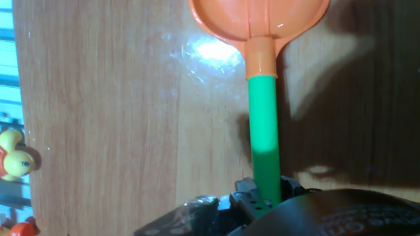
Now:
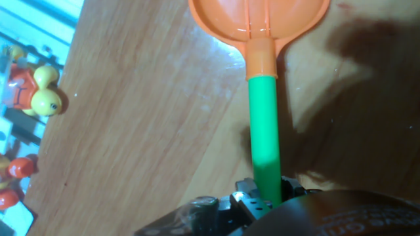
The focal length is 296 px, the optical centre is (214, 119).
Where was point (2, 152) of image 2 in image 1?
[0, 224]
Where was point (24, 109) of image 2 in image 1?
[3, 177]
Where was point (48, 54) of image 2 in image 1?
[8, 119]
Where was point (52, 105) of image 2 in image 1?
[23, 163]
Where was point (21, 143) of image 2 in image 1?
[16, 210]
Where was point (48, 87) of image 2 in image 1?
[15, 149]
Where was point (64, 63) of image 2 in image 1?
[23, 121]
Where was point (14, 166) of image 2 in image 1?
[14, 234]
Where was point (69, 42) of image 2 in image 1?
[20, 100]
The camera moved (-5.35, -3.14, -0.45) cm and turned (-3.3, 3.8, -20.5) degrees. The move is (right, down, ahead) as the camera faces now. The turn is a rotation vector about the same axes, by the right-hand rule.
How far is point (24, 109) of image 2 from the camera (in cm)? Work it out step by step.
Match in image 1: (3, 177)
Lens distortion: small
Corrected for the turn = (3, 177) rotated by (3.3, -3.8, 20.5) degrees = (-32, 78)
Shift in x = -32 - 24 = -56 px
Pixels from centre = -32 - 214 = -246 px
Depth = (focal length · move right - pixels from centre · move ahead) / shift = (296 · (-5.35) - (-246) · (-0.45)) / (-56) = (-1583.6 - 110.7) / (-56) = -1694.3 / (-56) = 30.3 cm
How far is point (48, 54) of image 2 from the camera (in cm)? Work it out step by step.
Match in image 1: (8, 119)
Lens distortion: small
Corrected for the turn = (8, 119) rotated by (3.3, -3.8, 20.5) degrees = (-7, 22)
Shift in x = -7 - 48 = -55 px
Pixels from centre = -7 - 214 = -221 px
Depth = (focal length · move right - pixels from centre · move ahead) / shift = (296 · (-5.35) - (-221) · (-0.45)) / (-55) = (-1583.6 - 99.45) / (-55) = -1683.05 / (-55) = 30.6 cm
